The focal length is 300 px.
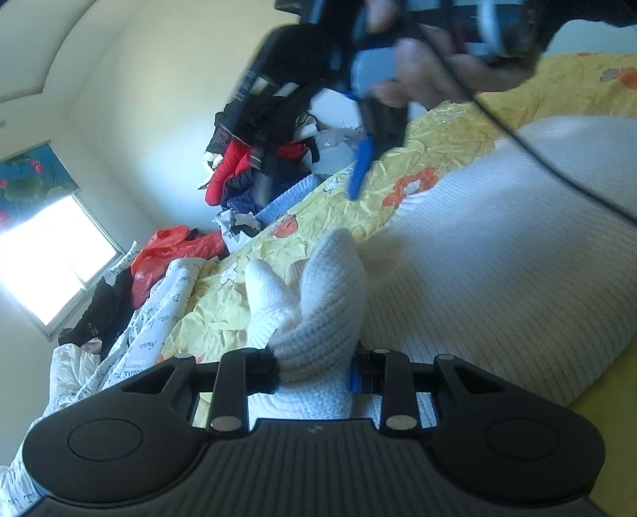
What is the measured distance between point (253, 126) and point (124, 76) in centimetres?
283.9

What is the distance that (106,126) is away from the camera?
208.2cm

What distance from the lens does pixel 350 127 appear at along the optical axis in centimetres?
206.6

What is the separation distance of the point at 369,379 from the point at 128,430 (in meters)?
0.09

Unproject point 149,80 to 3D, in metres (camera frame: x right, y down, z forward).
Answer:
(-1.418, -1.578, 1.883)

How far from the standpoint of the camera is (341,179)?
66.8 cm

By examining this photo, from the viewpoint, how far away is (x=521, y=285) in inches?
5.98

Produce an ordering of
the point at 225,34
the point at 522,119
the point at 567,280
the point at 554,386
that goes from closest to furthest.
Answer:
the point at 554,386
the point at 567,280
the point at 522,119
the point at 225,34

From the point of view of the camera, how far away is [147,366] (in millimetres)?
464

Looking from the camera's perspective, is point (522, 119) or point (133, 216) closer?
point (522, 119)

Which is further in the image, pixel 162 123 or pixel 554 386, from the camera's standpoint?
pixel 162 123

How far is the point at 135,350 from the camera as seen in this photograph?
0.49 meters

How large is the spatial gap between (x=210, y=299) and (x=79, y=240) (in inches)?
86.44

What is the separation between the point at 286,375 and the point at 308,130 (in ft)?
6.36

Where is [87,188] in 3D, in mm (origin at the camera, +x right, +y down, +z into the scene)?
(-2102, -700, 2078)

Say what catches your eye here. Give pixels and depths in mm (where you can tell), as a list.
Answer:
- red plastic bag (167, 255)
- white knit sweater (498, 278): 170 mm
- white printed quilt (151, 330): 530 mm
- black cable (557, 171)
- yellow flowered bedsheet (434, 147): 453 mm
- bright window (48, 259)

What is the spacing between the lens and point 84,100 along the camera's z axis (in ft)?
6.20

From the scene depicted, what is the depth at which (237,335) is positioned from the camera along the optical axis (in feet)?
1.27
